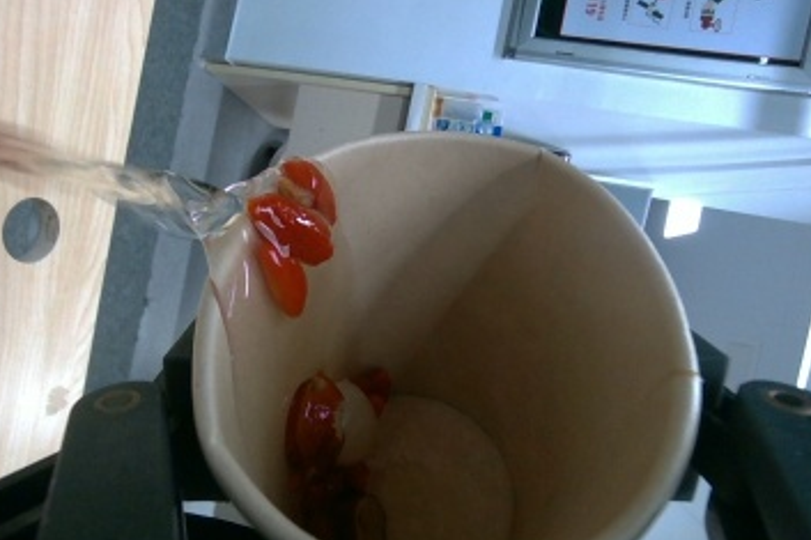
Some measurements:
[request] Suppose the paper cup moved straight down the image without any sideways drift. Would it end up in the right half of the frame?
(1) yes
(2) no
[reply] (1) yes
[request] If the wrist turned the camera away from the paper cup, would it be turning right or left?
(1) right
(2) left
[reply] (2) left
